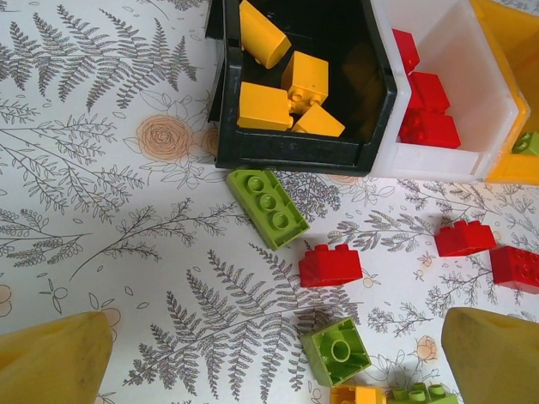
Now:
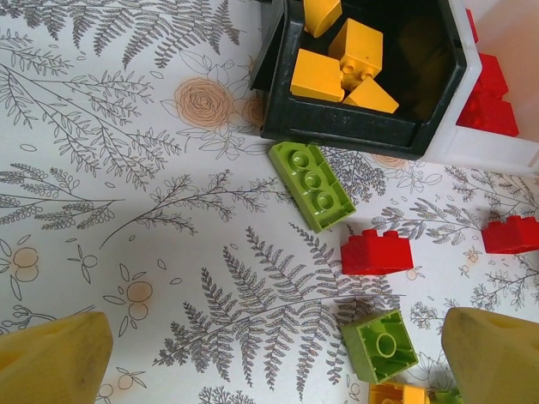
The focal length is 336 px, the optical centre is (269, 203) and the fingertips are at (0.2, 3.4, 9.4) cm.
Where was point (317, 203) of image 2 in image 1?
[273, 223]
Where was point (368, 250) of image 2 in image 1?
[319, 264]
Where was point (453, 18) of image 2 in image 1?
[384, 48]
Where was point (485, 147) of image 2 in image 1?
[426, 161]
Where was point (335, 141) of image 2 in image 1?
[285, 166]
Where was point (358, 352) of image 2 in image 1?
[317, 359]
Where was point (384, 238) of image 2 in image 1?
[336, 251]
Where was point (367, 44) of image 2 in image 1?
[313, 73]
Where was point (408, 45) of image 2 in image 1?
[352, 70]
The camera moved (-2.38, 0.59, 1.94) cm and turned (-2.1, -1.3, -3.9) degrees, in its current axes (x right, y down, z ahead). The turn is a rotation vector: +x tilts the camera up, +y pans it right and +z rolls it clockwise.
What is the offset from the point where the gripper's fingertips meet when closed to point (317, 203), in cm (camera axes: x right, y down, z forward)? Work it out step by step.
Match in image 1: (273, 223)
Lens distortion: small
Without the rotation = (273, 223) rotated by (2.1, 1.3, 3.9) degrees = (280, 211)
Parallax in x = 280 - 317 = -37 px
Pixels from centre = 280 - 269 = 11 px
Depth = (focal length * move right - pixels from centre * move ahead) / parallax = (336 * (-2.38) - 11 * 1.94) / (-37) = (-799.68 - 21.34) / (-37) = -821.02 / (-37) = 22.2 cm
Right of the camera = (x - centre x) * depth / focal length = (317 - 269) * 22.2 / 336 = 3.2 cm
Down from the camera = (y - centre y) * depth / focal length = (203 - 203) * 22.2 / 336 = 0.0 cm
Offset = (right, down, depth) - fingertips = (3.2, 0.0, 22.2) - (0.2, 3.4, 9.4) = (3.0, -3.4, 12.8) cm
Would closing now pinch that exact spot? no
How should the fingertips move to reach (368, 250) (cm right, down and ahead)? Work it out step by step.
Match in image 1: (319, 264)
Lens distortion: small
Without the rotation = (319, 264) rotated by (2.1, 1.3, 3.9) degrees = (323, 255)
Parallax in x = 323 - 368 = -45 px
Pixels from centre = 323 - 269 = 54 px
Depth = (focal length * move right - pixels from centre * move ahead) / parallax = (336 * (-2.38) - 54 * 1.94) / (-45) = (-799.68 - 104.76) / (-45) = -904.44 / (-45) = 20.1 cm
Right of the camera = (x - centre x) * depth / focal length = (368 - 269) * 20.1 / 336 = 5.9 cm
Down from the camera = (y - centre y) * depth / focal length = (250 - 203) * 20.1 / 336 = 2.8 cm
Offset = (right, down, depth) - fingertips = (5.9, 2.8, 20.1) - (0.2, 3.4, 9.4) = (5.7, -0.6, 10.7) cm
Would closing now pinch that exact spot? no
